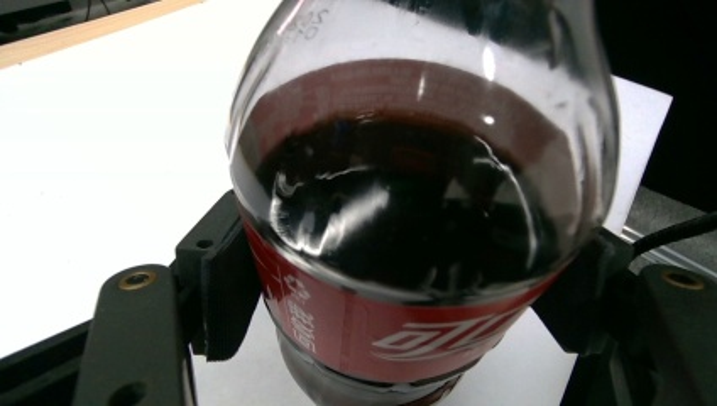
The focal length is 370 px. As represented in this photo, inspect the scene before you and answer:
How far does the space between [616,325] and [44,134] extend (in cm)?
36.9

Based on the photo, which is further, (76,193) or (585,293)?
(76,193)

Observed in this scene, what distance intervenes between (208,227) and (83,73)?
357 millimetres

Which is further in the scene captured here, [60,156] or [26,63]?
[26,63]

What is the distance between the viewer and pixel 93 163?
265 millimetres

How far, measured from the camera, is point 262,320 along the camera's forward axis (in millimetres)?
197

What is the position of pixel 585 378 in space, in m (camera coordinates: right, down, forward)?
(0.115, 0.088, 0.184)

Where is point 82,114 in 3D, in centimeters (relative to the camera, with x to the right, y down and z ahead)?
(-22.7, -7.3, 29.8)

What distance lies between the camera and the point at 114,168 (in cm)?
26.3

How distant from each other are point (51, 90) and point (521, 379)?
41.8 centimetres

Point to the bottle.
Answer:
(406, 235)

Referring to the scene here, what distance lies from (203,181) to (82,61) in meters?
0.22

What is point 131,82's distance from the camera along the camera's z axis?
0.33m

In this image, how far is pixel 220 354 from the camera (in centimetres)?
8.0

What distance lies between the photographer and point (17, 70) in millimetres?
333

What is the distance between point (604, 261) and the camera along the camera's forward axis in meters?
0.07

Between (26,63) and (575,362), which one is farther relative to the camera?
(26,63)

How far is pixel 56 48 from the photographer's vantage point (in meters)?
0.39
